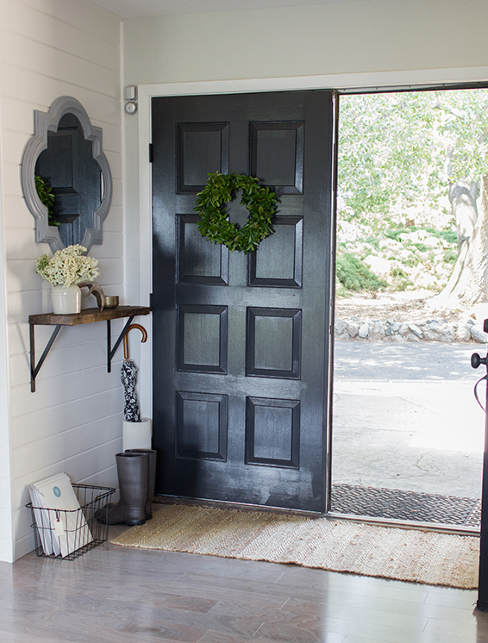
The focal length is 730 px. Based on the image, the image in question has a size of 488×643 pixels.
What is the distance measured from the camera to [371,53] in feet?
11.5

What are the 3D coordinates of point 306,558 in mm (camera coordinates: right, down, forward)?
(278, 1054, 3233)

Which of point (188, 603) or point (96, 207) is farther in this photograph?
point (96, 207)

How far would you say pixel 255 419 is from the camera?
386 cm

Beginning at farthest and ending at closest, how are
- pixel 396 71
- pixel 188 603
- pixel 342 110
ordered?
pixel 342 110 → pixel 396 71 → pixel 188 603

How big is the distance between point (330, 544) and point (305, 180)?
5.80ft

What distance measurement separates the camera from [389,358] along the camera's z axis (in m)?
9.03

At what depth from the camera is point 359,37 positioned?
3.53 metres

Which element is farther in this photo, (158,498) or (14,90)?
(158,498)

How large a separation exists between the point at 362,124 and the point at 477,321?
2980 mm

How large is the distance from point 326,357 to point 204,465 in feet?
2.98

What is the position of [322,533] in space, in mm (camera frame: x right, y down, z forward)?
(384, 1029, 3537)

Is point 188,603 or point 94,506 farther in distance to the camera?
point 94,506

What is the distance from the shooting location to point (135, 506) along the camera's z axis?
3636 millimetres

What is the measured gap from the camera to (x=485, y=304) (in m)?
9.65

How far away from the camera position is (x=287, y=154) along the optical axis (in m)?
3.68

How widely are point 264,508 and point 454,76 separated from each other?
7.74 feet

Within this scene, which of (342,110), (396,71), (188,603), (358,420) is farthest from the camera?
(342,110)

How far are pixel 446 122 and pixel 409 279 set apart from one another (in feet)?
7.38

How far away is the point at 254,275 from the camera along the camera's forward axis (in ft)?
12.4

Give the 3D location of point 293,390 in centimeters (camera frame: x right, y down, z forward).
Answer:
(26, 36, 378)

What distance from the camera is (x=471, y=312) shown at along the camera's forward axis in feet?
31.5

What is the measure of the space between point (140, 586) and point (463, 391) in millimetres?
5263
